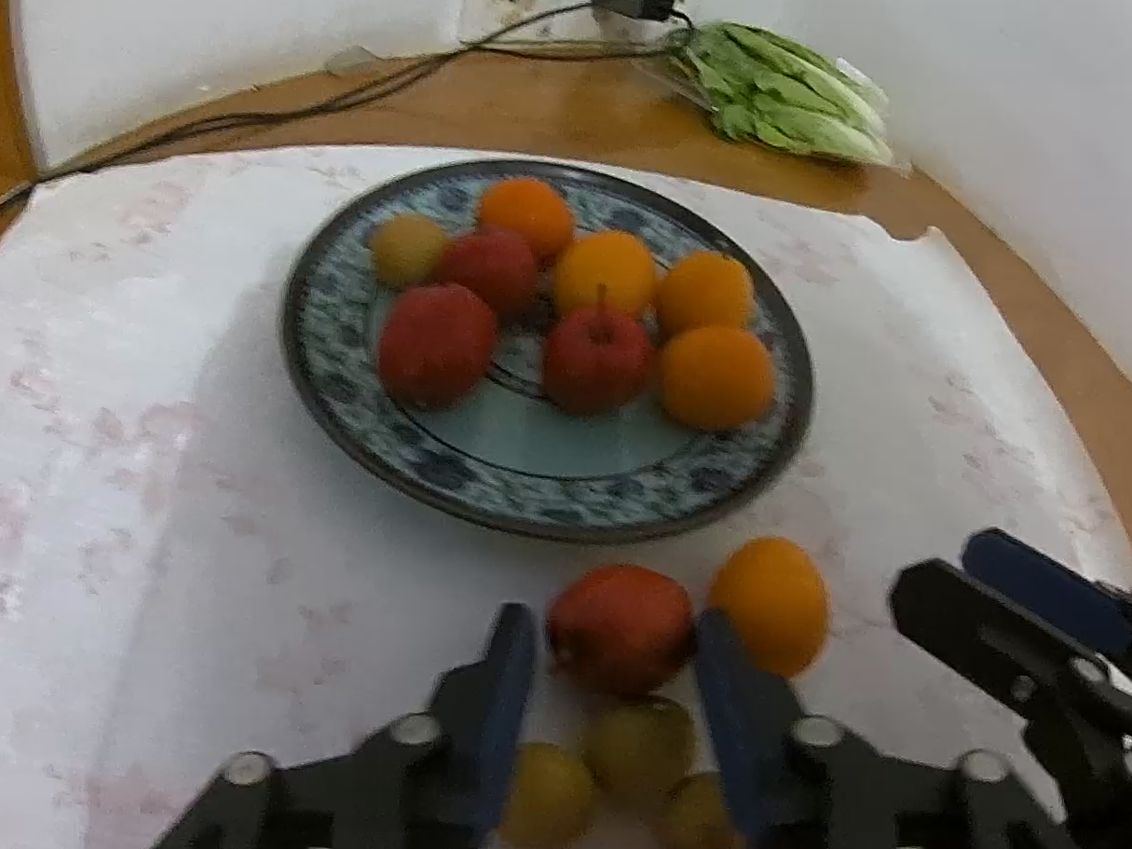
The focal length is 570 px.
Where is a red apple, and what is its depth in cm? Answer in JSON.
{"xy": [620, 627], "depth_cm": 11.0}
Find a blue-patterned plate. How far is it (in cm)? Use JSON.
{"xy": [538, 491], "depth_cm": 14.6}
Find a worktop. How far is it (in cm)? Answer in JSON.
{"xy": [120, 584], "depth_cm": 10.5}
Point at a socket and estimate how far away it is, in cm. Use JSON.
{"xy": [531, 1], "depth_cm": 34.5}
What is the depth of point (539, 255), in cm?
17.6
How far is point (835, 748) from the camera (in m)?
0.071
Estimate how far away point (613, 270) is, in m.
0.167
